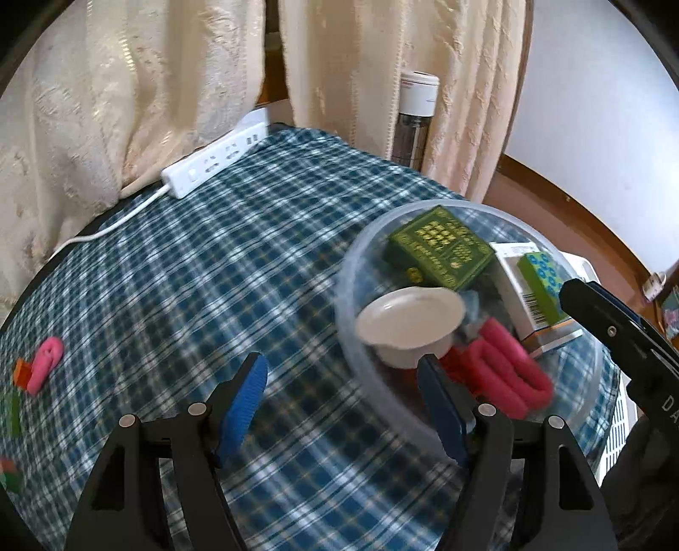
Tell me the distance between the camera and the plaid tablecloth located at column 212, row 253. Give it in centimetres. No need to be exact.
The plaid tablecloth located at column 212, row 253 sits about 23 cm away.

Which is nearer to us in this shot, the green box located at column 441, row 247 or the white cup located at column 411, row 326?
The white cup is closest.

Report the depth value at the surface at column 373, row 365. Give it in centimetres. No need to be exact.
13 cm or so.

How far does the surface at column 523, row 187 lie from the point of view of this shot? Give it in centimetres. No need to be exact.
About 176 cm.

